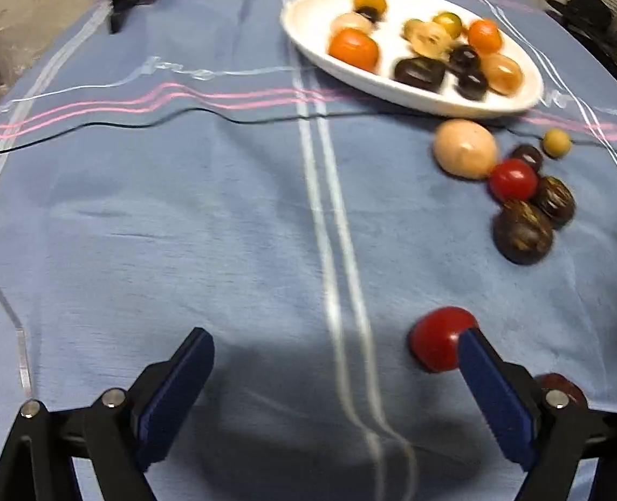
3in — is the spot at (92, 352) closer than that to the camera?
No.

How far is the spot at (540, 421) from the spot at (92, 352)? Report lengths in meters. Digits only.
0.191

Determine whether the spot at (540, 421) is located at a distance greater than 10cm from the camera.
No.

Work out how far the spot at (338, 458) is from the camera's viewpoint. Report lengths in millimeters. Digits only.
126

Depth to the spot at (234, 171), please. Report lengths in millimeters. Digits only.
198

